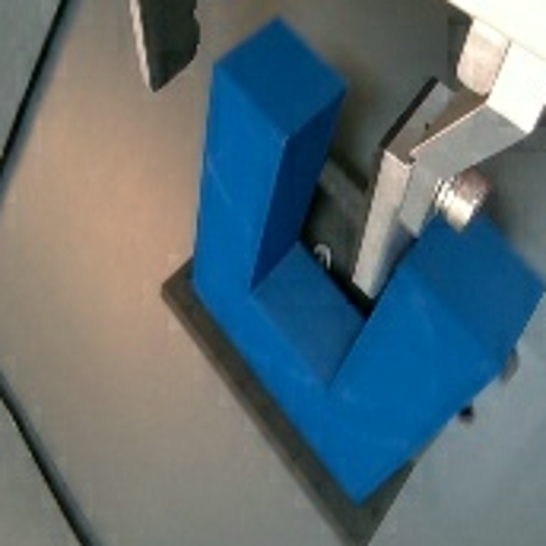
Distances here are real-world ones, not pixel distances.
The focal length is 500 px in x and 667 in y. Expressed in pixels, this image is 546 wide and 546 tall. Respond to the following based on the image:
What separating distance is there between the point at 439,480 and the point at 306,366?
0.08 metres

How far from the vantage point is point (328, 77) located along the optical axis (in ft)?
0.50

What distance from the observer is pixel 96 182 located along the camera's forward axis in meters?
0.28

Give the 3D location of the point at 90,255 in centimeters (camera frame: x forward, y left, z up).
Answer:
(28.9, 10.9, 0.8)

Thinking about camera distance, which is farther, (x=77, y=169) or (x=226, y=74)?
(x=77, y=169)

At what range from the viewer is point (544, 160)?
197 mm

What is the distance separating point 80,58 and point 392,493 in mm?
242

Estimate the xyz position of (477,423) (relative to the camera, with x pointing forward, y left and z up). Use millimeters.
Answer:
(212, -84, -47)

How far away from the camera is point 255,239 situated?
0.17 m

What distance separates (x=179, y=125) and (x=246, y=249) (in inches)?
4.17

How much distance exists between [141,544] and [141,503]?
0.02 meters

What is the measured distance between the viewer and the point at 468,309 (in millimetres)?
127

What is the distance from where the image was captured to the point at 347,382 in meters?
0.17

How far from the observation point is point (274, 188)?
153mm

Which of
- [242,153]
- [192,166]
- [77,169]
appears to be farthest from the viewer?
[77,169]

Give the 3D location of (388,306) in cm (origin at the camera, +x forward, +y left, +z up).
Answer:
(13.8, -3.1, -0.7)

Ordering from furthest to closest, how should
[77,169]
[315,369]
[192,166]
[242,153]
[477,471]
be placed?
1. [77,169]
2. [192,166]
3. [477,471]
4. [315,369]
5. [242,153]

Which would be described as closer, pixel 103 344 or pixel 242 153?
pixel 242 153

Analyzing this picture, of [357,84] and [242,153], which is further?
[357,84]

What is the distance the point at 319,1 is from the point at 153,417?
7.30 inches

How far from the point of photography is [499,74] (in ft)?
0.32

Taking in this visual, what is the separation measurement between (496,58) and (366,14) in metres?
0.13

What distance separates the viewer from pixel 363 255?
0.430 feet
